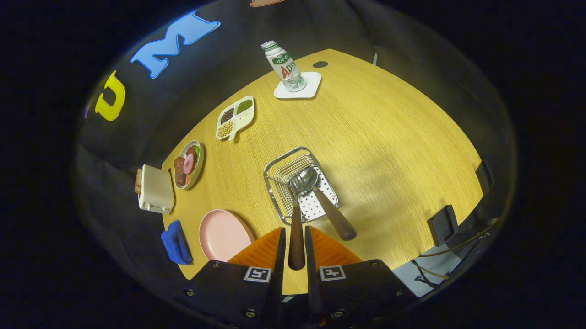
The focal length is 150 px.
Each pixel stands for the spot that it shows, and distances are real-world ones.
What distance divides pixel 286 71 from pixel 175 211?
68.9cm

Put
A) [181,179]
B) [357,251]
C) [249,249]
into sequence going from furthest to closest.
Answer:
1. [181,179]
2. [357,251]
3. [249,249]

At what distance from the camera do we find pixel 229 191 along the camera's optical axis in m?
0.360

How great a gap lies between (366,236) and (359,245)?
2.4 cm

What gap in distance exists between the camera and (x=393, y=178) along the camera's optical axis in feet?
0.788

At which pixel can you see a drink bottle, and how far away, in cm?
[284, 66], 28.8 cm

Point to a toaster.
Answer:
[155,189]

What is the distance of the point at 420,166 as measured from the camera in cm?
22.4

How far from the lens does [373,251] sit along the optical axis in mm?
210

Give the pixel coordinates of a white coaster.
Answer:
(311,87)

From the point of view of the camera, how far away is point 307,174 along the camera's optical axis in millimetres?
269

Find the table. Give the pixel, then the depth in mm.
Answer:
(389,137), 264 mm

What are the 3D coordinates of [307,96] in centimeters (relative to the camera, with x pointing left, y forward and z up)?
(-3.0, 35.9, 22.9)

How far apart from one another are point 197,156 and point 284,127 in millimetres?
331

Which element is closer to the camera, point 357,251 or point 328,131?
point 357,251

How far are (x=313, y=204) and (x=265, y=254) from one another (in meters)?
0.172

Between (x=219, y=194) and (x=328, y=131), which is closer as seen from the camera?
(x=328, y=131)

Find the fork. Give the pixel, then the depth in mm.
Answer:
(296,246), 107 mm

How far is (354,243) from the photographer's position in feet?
0.748

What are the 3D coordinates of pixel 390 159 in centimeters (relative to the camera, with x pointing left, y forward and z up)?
(-18.2, 25.2, 2.4)

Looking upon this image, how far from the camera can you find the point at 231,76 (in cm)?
44.3

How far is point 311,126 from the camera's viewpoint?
334 mm

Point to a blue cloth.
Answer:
[176,242]
